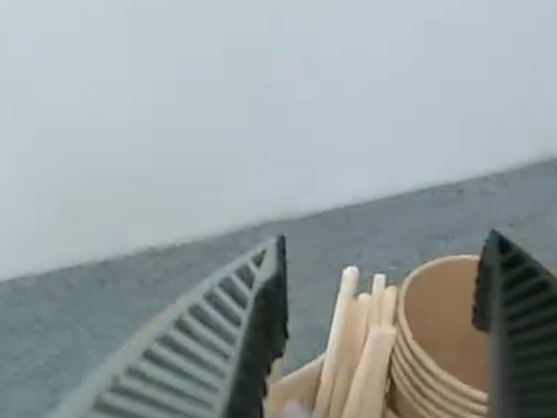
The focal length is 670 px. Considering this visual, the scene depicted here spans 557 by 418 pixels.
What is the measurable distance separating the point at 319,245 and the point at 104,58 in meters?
0.241

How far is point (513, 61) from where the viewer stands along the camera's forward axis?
25.30 inches

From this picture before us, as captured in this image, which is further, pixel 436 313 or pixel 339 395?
pixel 436 313

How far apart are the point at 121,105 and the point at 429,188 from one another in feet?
1.133

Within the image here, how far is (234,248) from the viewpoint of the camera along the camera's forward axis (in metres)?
0.560

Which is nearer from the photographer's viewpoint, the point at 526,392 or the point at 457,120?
the point at 526,392

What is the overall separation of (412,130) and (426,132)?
0.062 ft

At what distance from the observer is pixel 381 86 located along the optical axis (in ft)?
1.891

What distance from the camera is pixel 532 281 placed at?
107mm

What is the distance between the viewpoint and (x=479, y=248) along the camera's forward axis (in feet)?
1.999

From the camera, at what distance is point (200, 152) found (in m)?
0.523

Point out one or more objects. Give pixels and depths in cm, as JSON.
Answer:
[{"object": "cups", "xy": [436, 343], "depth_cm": 30.0}]

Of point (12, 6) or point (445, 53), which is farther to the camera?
point (445, 53)

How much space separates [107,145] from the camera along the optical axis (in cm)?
48.1

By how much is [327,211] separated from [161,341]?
20.71 inches

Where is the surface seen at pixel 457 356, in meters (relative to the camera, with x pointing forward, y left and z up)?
(0.301, -0.081, -0.066)

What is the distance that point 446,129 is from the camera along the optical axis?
25.64 inches

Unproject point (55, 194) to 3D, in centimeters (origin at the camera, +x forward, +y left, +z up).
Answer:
(48.3, 15.5, 1.1)
